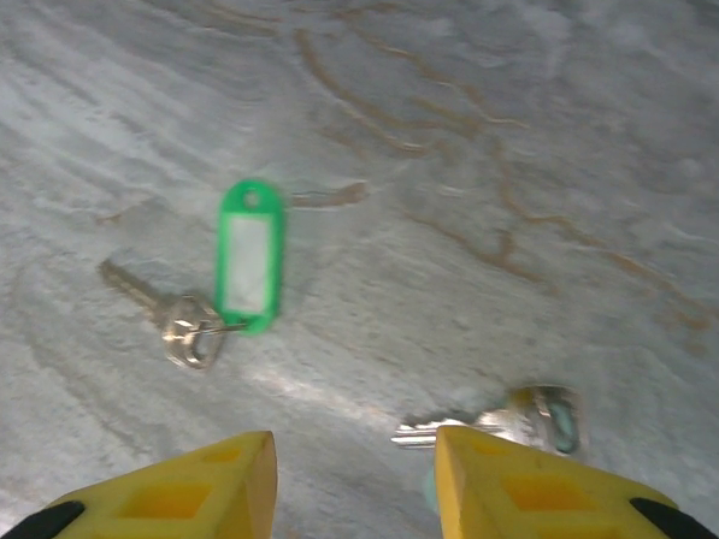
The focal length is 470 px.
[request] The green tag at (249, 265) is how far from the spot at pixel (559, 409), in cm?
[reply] Looks like 10.0 centimeters.
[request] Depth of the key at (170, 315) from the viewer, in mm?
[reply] Depth: 157 millimeters.
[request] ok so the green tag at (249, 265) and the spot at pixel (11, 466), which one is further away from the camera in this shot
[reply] The spot at pixel (11, 466).
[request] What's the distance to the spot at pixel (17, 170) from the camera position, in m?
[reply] Close to 0.168 meters.
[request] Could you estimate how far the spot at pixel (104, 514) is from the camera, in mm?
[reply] It's roughly 62 millimeters from the lens.
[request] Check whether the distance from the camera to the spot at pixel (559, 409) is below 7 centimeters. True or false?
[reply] False
